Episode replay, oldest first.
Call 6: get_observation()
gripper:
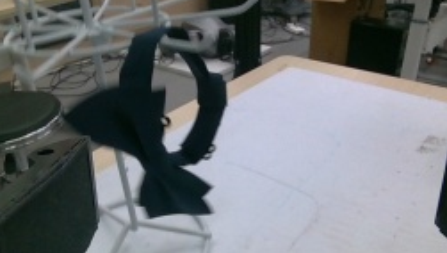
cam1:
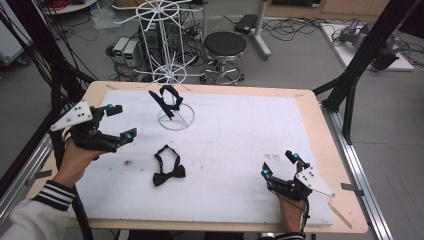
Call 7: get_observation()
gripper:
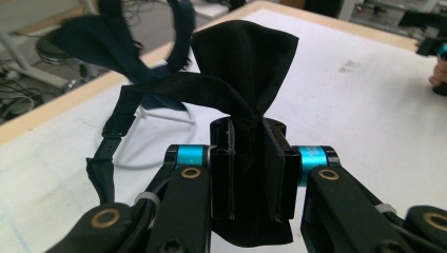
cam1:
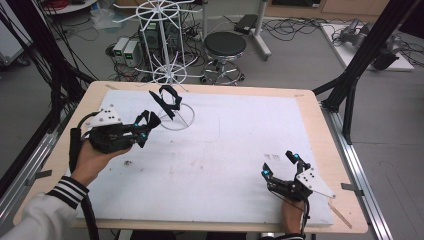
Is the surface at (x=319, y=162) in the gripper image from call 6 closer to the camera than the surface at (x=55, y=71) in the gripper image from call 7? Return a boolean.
true

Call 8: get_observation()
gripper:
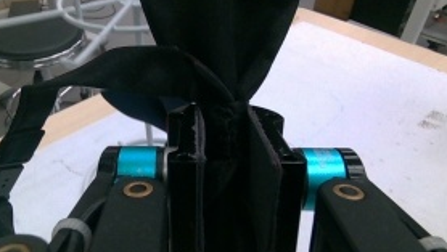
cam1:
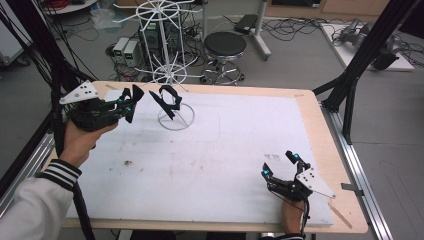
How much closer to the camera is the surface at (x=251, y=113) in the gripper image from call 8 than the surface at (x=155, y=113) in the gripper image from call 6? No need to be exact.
0.11 metres

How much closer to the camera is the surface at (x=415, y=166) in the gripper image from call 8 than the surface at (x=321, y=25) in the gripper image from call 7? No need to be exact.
0.16 metres

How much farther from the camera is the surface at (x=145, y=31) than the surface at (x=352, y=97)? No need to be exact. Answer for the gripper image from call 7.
about 1.64 metres

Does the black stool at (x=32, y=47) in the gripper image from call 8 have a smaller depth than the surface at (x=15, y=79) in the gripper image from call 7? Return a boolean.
true

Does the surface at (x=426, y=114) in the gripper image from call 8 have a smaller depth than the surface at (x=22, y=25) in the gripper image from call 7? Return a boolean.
true

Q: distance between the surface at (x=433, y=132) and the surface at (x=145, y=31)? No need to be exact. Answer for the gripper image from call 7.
about 2.14 metres

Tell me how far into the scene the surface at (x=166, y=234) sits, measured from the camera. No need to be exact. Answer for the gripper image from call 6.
about 0.37 metres

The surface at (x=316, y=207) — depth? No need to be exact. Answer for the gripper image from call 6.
about 0.39 metres

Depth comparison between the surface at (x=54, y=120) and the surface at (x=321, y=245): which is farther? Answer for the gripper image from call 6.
the surface at (x=54, y=120)

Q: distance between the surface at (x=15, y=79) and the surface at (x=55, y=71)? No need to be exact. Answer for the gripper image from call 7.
about 0.24 metres

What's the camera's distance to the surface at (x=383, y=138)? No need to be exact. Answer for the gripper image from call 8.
about 0.45 metres

